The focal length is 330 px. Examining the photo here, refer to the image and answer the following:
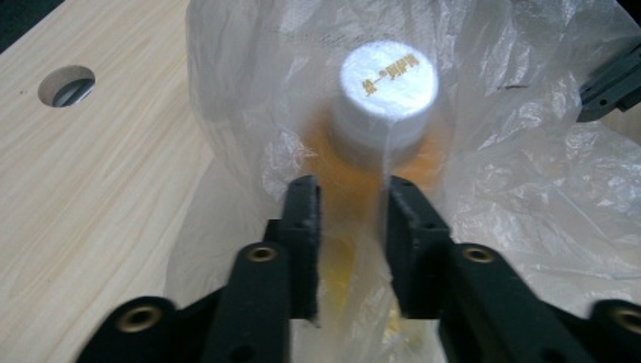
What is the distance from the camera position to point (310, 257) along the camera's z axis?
80 millimetres

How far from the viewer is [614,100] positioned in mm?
184

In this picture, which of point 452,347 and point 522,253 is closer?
point 452,347

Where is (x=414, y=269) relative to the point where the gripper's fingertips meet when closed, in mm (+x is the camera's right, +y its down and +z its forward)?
(13, 14, -36)

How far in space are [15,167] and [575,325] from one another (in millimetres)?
363

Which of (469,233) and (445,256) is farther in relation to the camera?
(469,233)

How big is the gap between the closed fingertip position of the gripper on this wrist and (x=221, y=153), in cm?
18.1

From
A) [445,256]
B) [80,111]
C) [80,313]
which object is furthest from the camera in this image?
[80,111]

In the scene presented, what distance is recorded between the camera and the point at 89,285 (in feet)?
0.75

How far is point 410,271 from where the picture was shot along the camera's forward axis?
0.257ft

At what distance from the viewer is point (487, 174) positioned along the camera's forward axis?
0.25m

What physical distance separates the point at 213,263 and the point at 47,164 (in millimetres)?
168

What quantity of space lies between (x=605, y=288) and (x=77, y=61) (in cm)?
48.3

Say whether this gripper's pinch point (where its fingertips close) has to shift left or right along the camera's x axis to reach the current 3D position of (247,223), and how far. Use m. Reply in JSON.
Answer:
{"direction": "left", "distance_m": 0.065}

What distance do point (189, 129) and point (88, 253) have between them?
0.12 metres

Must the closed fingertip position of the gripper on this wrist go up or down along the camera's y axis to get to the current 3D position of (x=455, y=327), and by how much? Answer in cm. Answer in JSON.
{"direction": "down", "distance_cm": 2.4}

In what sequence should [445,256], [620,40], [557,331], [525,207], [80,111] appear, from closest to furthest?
1. [557,331]
2. [445,256]
3. [620,40]
4. [525,207]
5. [80,111]

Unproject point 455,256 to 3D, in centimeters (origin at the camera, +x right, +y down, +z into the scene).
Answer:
(2.9, 1.6, 7.1)

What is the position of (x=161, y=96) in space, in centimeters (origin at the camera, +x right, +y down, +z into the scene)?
(-14.6, -7.8, 29.9)

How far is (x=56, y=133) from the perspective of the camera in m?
0.28

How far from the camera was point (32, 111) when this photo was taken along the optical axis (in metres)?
0.29

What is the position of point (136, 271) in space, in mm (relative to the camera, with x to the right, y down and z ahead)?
(-131, 64, 232)

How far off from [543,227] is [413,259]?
0.721 ft

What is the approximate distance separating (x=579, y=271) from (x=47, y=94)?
470 mm

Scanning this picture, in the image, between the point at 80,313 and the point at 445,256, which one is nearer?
the point at 445,256

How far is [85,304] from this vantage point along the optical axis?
0.22 meters

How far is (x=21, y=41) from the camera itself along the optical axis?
32.5 cm
